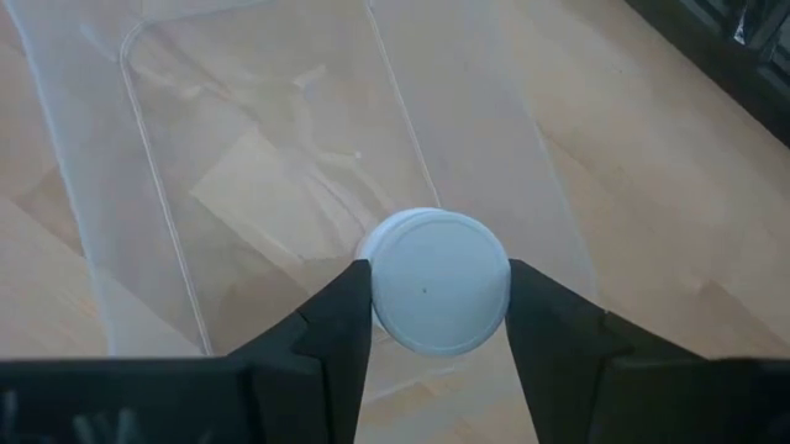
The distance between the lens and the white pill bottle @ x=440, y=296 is 10 cm.
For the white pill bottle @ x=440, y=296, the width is 3 cm.
